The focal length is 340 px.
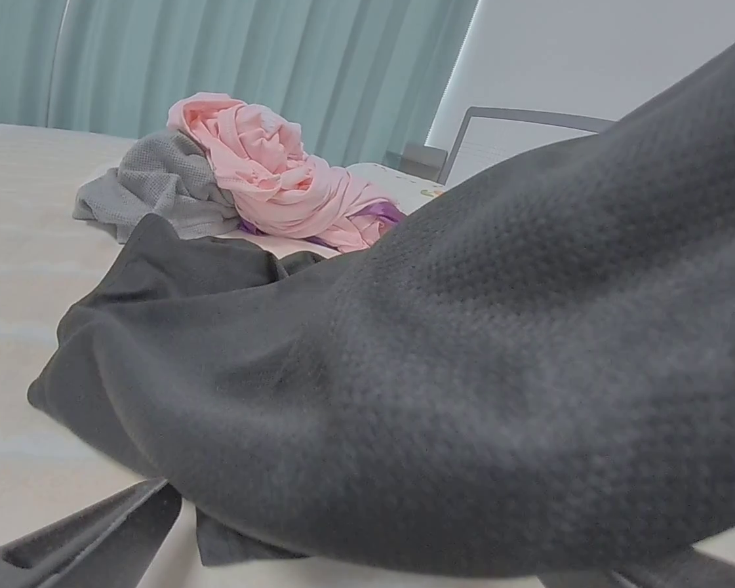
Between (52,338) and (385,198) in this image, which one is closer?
(52,338)

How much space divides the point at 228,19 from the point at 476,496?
163.6 centimetres

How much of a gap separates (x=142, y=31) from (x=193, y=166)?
1331 mm

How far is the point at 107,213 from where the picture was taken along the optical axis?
0.253 metres

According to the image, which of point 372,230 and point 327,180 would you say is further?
point 372,230

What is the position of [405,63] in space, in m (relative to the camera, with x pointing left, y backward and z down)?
(-0.194, -1.428, -1.079)

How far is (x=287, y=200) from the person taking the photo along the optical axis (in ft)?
1.177

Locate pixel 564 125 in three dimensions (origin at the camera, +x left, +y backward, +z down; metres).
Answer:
(-0.580, -0.872, -0.493)

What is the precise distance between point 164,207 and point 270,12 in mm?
1376

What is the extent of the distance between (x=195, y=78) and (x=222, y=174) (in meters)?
1.258

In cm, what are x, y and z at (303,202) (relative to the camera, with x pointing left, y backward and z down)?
(7.1, -37.7, -10.4)

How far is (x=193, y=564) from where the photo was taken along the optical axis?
0.275ft

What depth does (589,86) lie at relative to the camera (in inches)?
31.67

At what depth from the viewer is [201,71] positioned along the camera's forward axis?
1143 millimetres

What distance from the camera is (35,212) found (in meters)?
0.252

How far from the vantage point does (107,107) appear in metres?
1.061

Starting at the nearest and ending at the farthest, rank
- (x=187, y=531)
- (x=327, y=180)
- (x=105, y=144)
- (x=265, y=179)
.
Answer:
1. (x=187, y=531)
2. (x=265, y=179)
3. (x=327, y=180)
4. (x=105, y=144)

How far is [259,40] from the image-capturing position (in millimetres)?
1167

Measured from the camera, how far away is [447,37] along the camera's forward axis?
1.401 meters

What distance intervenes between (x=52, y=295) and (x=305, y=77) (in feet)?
4.829

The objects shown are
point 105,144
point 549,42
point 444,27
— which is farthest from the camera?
point 444,27

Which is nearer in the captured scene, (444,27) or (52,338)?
(52,338)

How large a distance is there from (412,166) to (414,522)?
1.571 meters
